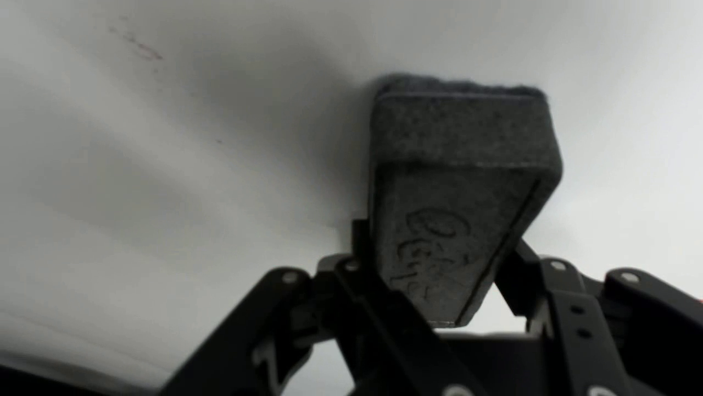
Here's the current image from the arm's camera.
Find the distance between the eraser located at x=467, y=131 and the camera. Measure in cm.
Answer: Close to 10.2 cm.
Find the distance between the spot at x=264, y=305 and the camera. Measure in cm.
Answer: Close to 10.4 cm.
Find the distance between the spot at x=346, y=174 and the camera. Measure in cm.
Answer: Close to 15.1 cm.
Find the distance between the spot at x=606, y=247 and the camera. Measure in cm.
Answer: Close to 17.4 cm.
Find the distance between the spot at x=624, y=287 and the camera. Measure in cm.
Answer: Close to 11.2 cm.
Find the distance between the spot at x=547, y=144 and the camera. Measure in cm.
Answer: Close to 10.0 cm.
